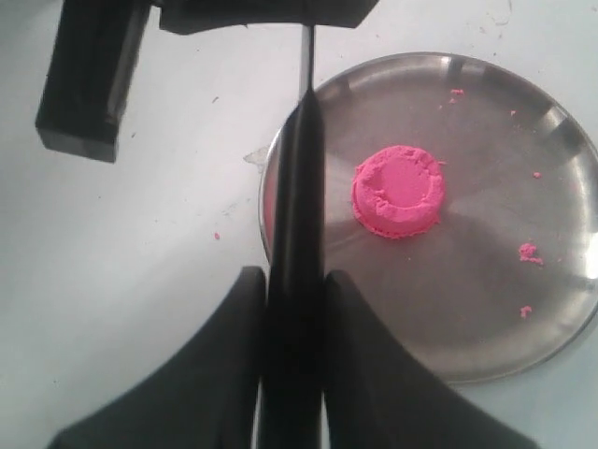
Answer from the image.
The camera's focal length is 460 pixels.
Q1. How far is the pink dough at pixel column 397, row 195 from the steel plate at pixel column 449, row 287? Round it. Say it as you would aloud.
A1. eight centimetres

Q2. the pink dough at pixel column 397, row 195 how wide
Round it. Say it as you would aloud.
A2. seven centimetres

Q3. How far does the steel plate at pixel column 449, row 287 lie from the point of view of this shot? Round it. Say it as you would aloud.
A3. thirty-three centimetres

